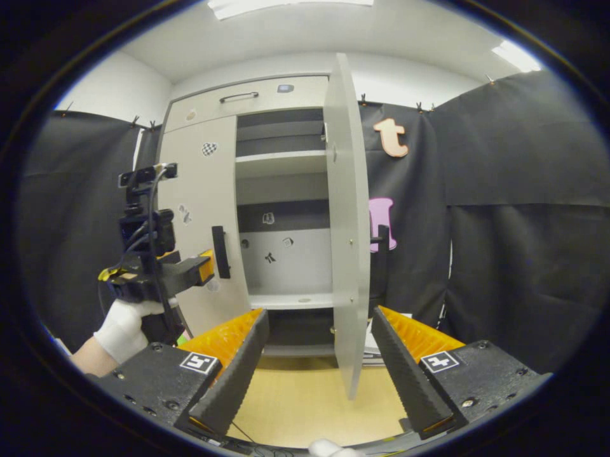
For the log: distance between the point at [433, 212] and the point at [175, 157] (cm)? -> 124
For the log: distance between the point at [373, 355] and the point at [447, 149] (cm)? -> 125
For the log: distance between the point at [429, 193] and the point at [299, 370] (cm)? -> 122
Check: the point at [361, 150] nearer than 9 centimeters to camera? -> no
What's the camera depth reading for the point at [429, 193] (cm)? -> 100
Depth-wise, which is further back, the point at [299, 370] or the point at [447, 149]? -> point at [447, 149]
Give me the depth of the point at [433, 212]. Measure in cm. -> 100
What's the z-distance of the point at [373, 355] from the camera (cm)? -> 56
